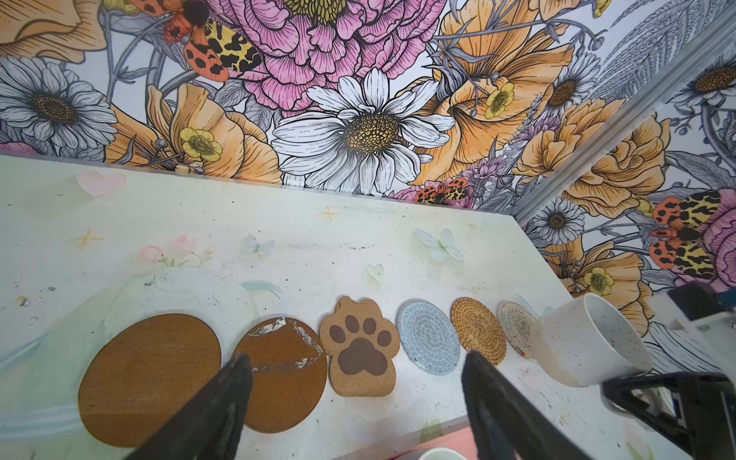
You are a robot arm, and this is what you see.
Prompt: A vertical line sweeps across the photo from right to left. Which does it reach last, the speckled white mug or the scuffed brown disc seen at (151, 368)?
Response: The scuffed brown disc

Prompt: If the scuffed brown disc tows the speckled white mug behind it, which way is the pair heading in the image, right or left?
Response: Left

